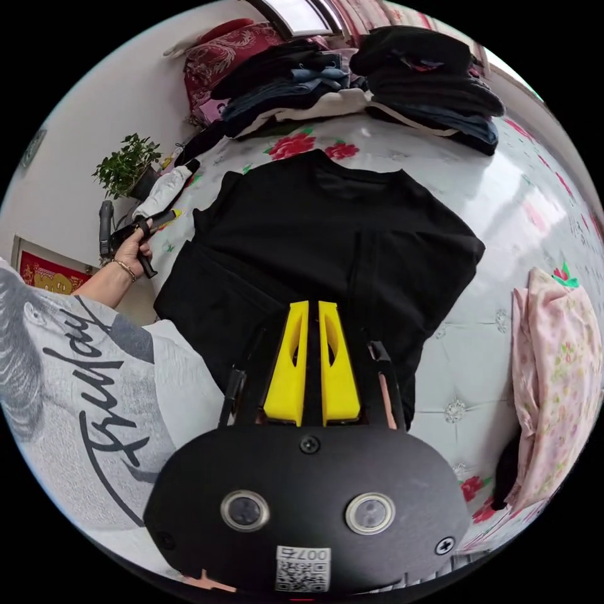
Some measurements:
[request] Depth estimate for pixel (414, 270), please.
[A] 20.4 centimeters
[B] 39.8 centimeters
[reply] [A] 20.4 centimeters
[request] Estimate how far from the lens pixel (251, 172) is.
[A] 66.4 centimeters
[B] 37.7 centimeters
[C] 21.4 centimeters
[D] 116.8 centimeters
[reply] [B] 37.7 centimeters
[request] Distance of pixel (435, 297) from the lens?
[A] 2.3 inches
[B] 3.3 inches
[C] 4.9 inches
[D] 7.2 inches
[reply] [D] 7.2 inches
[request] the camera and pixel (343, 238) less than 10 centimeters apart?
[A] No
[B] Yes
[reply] [A] No
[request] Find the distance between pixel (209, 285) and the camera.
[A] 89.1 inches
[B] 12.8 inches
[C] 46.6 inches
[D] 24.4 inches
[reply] [B] 12.8 inches
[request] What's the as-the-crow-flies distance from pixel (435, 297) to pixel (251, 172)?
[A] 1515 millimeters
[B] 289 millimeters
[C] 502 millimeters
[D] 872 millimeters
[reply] [C] 502 millimeters
